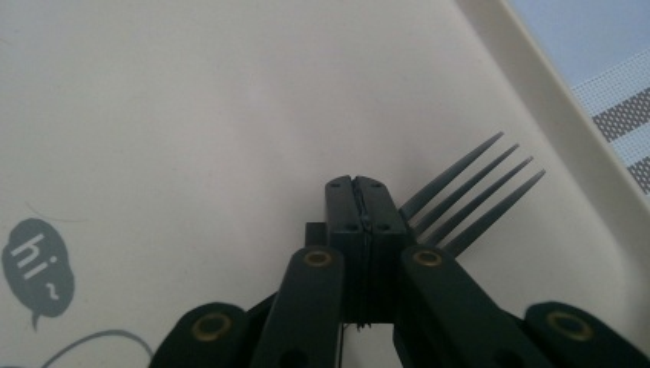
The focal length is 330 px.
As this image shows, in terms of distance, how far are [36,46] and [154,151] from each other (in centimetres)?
6.1

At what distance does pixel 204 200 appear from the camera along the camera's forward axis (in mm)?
114

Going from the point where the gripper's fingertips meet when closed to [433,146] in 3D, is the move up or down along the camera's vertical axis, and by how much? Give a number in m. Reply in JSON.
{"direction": "up", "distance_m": 0.020}

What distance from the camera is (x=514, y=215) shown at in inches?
4.61

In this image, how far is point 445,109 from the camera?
0.410 feet

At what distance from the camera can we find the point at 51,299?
0.104m

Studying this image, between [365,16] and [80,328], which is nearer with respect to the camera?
[80,328]

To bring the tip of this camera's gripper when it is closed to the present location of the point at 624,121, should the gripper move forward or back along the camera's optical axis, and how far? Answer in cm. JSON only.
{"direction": "forward", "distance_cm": 1.8}

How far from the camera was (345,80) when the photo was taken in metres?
0.126

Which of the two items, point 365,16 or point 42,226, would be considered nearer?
point 42,226

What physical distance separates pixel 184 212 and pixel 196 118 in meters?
0.034

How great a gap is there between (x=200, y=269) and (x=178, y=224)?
0.017 m

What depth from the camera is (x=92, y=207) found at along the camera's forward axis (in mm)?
111

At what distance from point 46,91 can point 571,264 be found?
0.195m

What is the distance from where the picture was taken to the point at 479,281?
0.111m

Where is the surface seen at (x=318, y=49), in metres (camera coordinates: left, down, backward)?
(0.002, -0.052, -0.128)

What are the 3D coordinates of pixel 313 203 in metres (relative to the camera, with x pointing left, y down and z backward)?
(0.004, 0.007, -0.115)

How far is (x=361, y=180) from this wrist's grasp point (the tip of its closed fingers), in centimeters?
0.9

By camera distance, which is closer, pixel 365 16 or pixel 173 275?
pixel 173 275

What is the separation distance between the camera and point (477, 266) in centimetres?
11.0

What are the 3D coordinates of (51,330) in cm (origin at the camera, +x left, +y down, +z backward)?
(8.5, 4.5, -10.2)

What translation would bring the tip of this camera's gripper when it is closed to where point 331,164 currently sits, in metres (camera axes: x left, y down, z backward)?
(0.006, -0.013, -0.006)

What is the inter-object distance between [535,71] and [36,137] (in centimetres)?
17.8

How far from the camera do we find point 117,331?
10.3cm

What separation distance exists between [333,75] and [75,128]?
9.4cm
